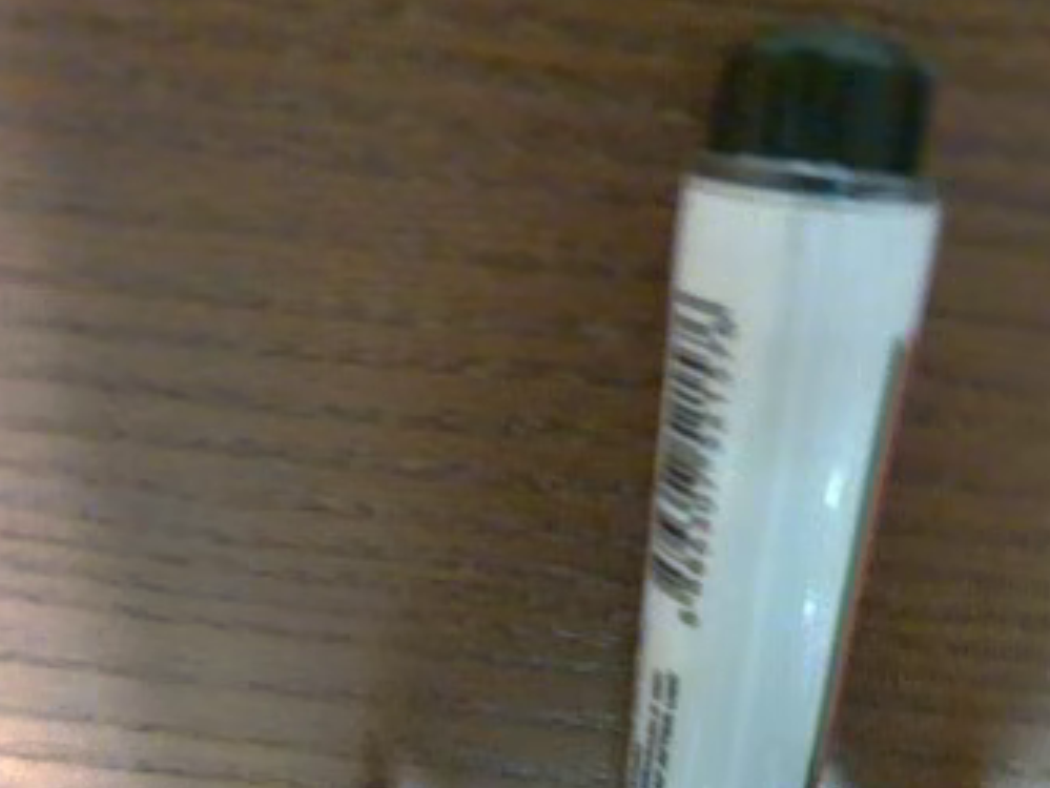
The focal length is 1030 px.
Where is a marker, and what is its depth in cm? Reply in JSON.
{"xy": [811, 212], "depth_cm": 6.1}
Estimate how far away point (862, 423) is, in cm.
6.9
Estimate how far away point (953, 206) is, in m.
0.08
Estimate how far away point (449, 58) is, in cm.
7.2
